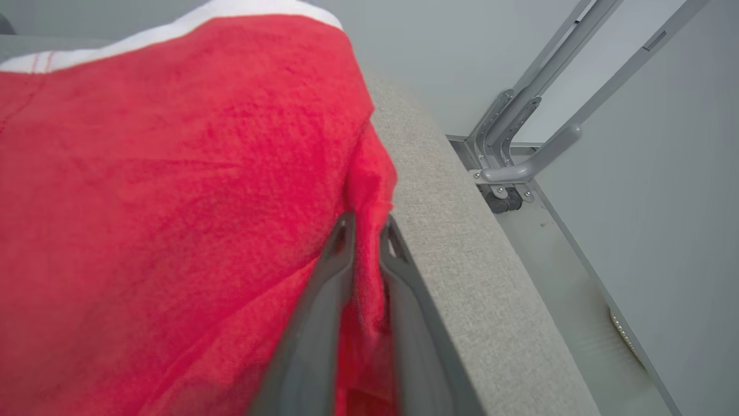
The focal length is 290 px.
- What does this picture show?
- A gripper's two dark jaws are pinching a fold of red cloth with a white edge over a speckled grey surface.
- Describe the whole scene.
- A red cloth with a white band along its far edge lies on a speckled grey surface, and a gripper's jaws hold a fold of it. To the right, beyond the surface's curved edge, are pale grey panels and a grey metal bracket with bars.
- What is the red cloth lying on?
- The red cloth is on a speckled grey surface with a rounded edge.
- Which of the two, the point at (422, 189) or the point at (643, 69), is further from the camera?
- the point at (643, 69)
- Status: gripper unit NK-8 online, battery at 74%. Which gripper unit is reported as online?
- The gripper unit online is NK-8.
